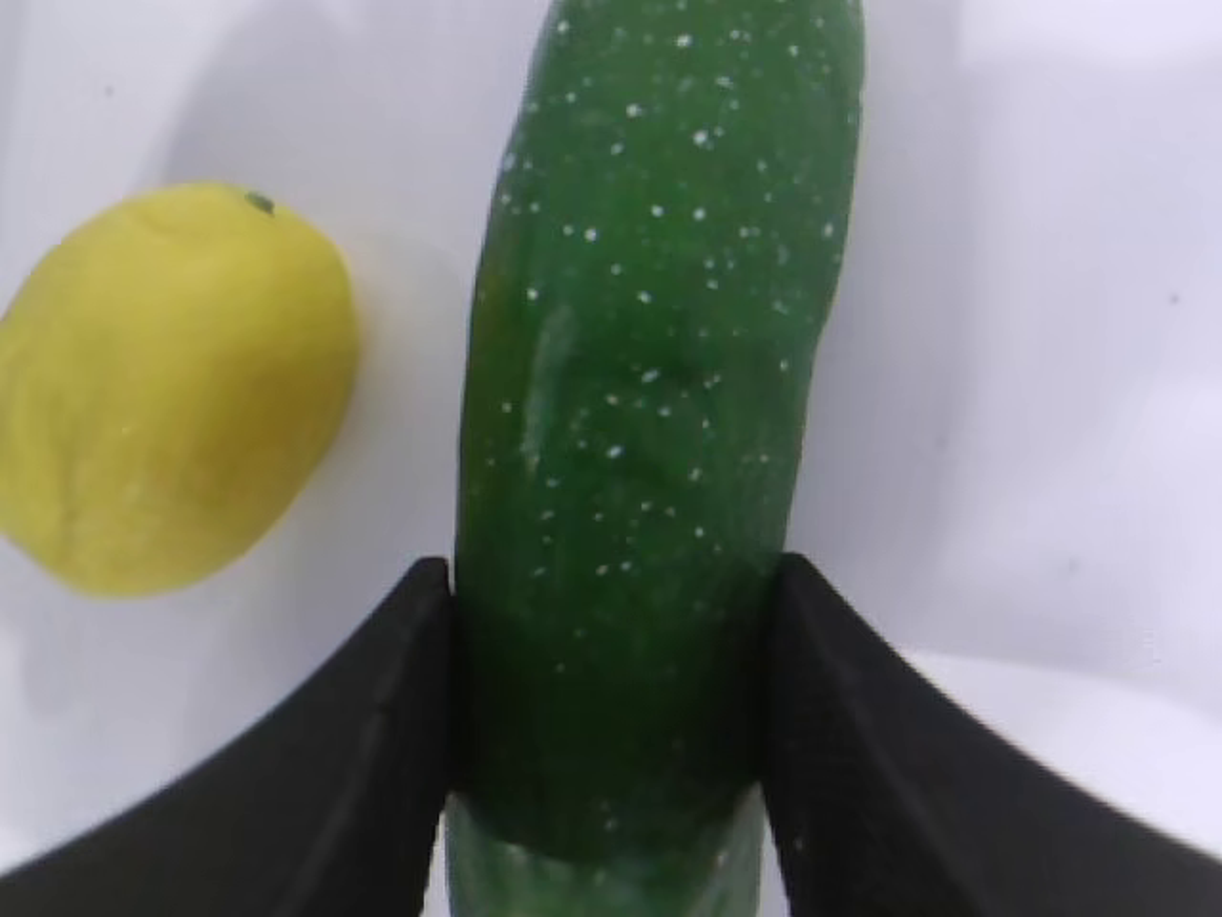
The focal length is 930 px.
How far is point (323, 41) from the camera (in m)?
0.157
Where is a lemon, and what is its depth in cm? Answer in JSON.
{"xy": [174, 392], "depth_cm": 13.0}
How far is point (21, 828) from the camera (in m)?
0.191
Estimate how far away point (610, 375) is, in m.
0.091
